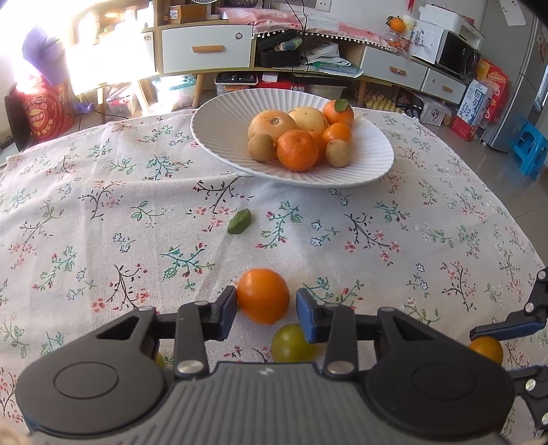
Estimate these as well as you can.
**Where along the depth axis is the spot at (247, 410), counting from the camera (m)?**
0.04 m

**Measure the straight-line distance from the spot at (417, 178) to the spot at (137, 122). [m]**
0.39 m

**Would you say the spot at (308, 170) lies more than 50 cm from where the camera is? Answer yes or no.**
no

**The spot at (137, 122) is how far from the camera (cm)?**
31 cm

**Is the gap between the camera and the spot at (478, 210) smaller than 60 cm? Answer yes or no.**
yes

